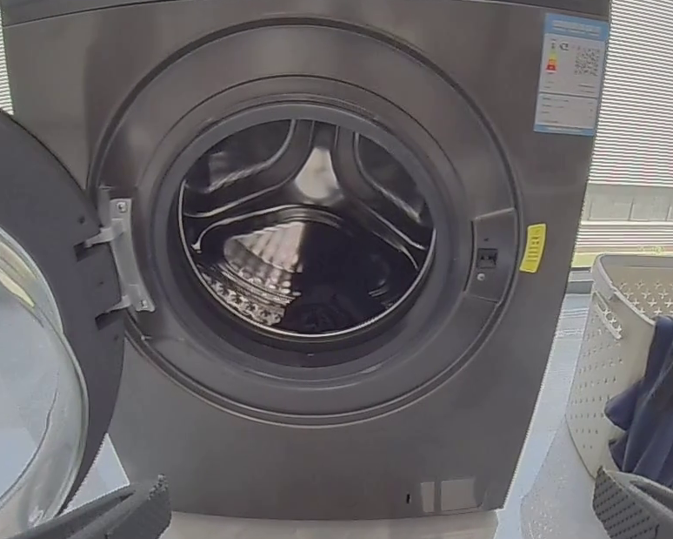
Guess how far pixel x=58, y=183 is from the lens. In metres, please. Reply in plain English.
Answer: Pixel x=58, y=183 is at a depth of 0.361 meters.
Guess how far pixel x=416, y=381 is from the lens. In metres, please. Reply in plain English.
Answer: Pixel x=416, y=381 is at a depth of 0.530 meters.
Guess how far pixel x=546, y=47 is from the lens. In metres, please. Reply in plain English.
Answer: Pixel x=546, y=47 is at a depth of 0.353 meters.
